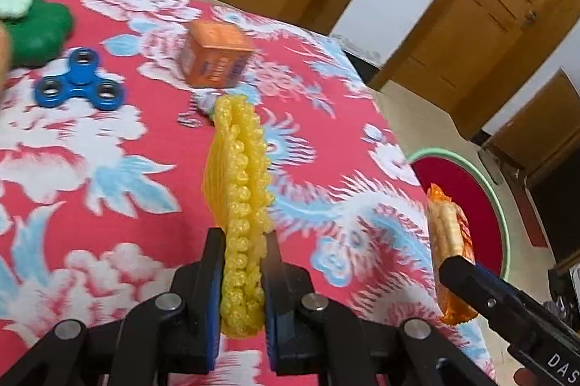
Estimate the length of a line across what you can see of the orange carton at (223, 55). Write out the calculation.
True span ~ 5.9 cm
Opposite edges: (181, 51), (249, 59)
Apparent span = sqrt((249 - 181)**2 + (59 - 51)**2) = 68 px
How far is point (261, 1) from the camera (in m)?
1.610
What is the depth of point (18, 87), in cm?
20.5
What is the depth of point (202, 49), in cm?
25.1
